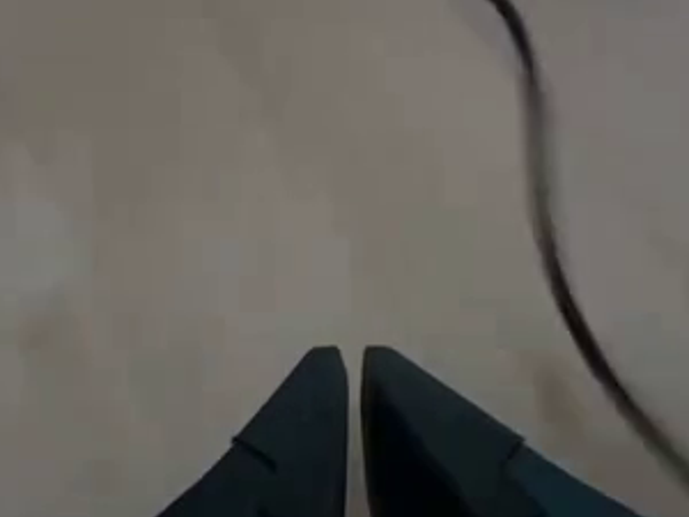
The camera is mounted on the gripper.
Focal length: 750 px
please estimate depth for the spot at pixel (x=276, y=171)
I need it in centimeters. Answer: 14.0cm.
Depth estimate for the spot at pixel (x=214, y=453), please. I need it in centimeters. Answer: 12.1cm.
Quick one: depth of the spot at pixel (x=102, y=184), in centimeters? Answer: 14.2cm.
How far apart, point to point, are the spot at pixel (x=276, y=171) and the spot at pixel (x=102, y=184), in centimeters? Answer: 3.5cm.
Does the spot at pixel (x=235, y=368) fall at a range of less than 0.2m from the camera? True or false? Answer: True.
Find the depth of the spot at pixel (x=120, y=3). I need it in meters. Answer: 0.160m.
